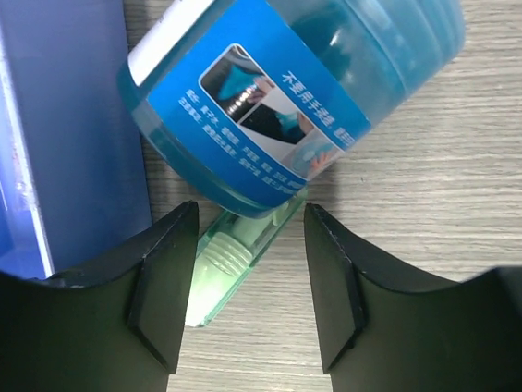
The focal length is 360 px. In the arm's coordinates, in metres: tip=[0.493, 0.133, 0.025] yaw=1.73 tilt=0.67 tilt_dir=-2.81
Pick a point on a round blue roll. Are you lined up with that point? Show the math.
Round blue roll: pixel (301, 68)
Spot straight below the gripper: (249, 213)
Offset right in the image ≈ 0.021 m
Offset up in the image ≈ 0.053 m
Image right, in the arm's axes = (cos(yaw), sin(yaw)) = (cos(1.73), sin(1.73)) = (-0.159, 0.987)
Image up, in the arm's axes = (-sin(yaw), cos(yaw)) = (-0.987, -0.159)
Move = offset right × image right + offset up × image up = 0.021 × (-0.159, 0.987) + 0.053 × (-0.987, -0.159) = (-0.056, 0.012) m
Target = tip + move = (0.493, 0.133) + (-0.056, 0.012) = (0.437, 0.145) m
Length of the move = √((-0.056)² + 0.012²) = 0.057 m
Lined up (within 0.02 m)? 0.057 ≥ 0.02, so no
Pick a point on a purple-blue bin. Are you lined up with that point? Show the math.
Purple-blue bin: pixel (52, 104)
Spot straight below the gripper: (249, 213)
Offset right in the image ≈ -0.044 m
Offset up in the image ≈ 0.046 m
Image right, in the arm's axes = (cos(yaw), sin(yaw)) = (cos(1.73), sin(1.73)) = (-0.159, 0.987)
Image up, in the arm's axes = (-sin(yaw), cos(yaw)) = (-0.987, -0.159)
Move = offset right × image right + offset up × image up = -0.044 × (-0.159, 0.987) + 0.046 × (-0.987, -0.159) = (-0.038, -0.051) m
Target = tip + move = (0.493, 0.133) + (-0.038, -0.051) = (0.455, 0.082) m
Length of the move = √((-0.038)² + (-0.051)²) = 0.064 m
Lined up (within 0.02 m)? 0.064 ≥ 0.02, so no
